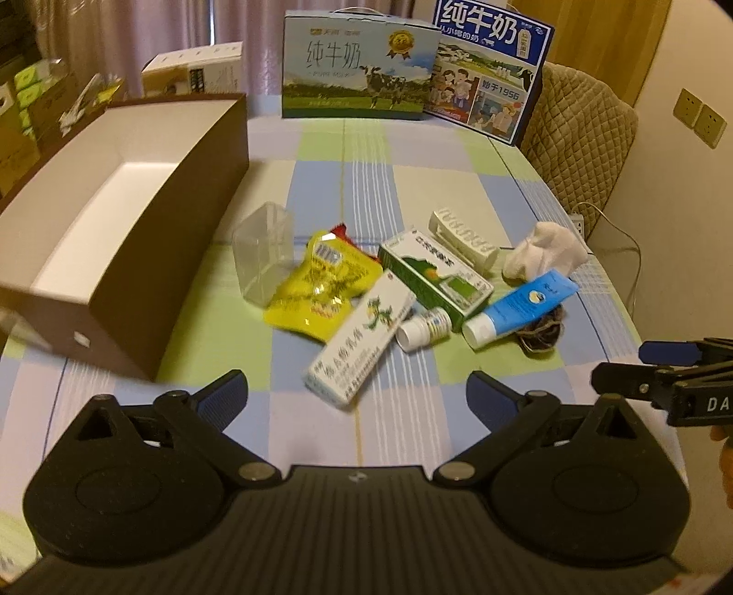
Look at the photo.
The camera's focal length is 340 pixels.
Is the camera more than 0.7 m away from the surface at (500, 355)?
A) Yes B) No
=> B
